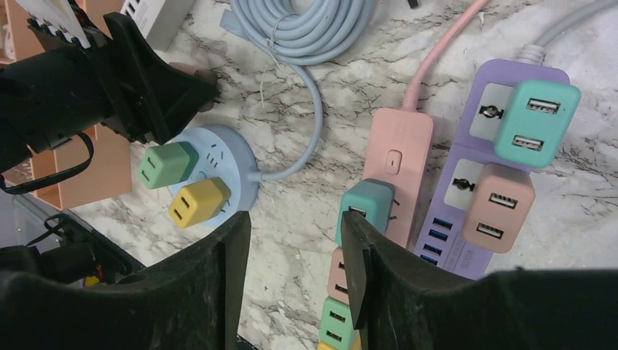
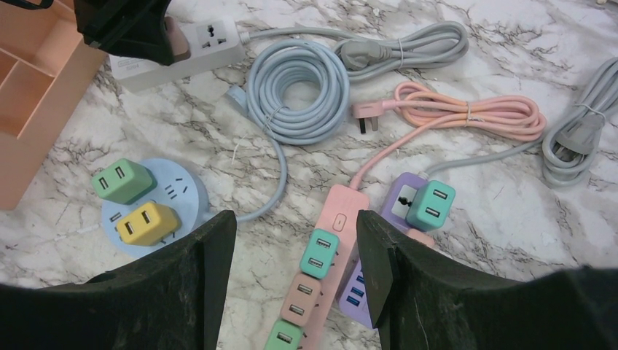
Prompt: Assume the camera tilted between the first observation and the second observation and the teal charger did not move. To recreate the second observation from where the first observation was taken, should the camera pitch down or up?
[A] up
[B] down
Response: A

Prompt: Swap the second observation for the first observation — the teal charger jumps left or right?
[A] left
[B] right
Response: B

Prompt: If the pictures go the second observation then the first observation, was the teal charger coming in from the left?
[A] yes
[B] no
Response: A

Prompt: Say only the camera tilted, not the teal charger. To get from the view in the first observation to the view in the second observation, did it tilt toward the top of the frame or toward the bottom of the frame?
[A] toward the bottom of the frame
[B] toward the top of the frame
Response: B

